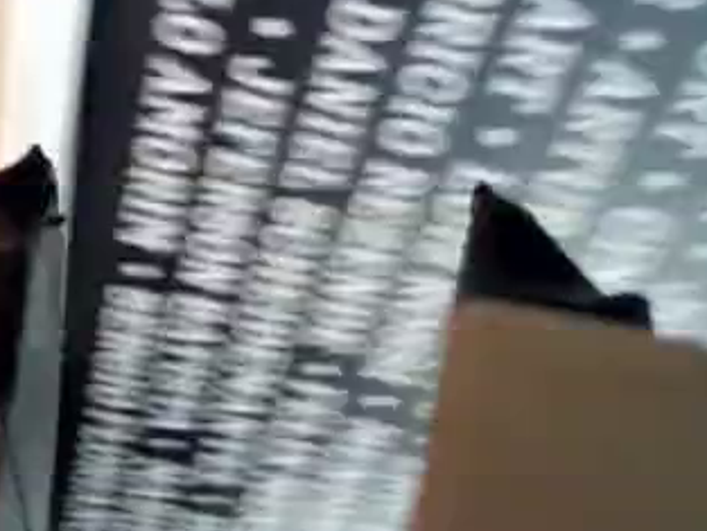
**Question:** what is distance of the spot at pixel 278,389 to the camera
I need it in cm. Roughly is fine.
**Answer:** 83 cm.

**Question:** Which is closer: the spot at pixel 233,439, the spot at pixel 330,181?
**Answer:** The spot at pixel 330,181.

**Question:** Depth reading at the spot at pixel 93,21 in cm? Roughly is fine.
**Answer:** 65 cm.

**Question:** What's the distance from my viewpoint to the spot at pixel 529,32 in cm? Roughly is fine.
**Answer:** 62 cm.

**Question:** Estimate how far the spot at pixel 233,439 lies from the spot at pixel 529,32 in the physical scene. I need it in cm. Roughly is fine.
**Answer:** 40 cm.

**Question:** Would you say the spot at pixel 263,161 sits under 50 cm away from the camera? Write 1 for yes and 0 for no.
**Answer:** 0

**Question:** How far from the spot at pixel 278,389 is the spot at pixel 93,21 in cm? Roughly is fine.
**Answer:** 30 cm.

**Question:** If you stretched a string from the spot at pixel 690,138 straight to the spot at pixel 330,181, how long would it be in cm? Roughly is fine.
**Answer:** 20 cm.

